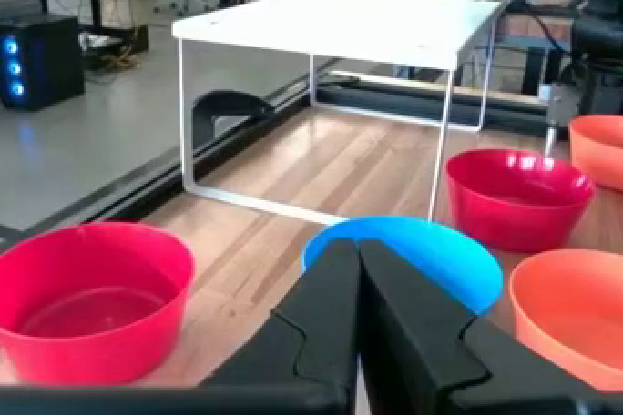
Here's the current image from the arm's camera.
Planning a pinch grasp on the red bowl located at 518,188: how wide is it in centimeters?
11.2
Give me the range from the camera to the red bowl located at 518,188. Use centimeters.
52.8
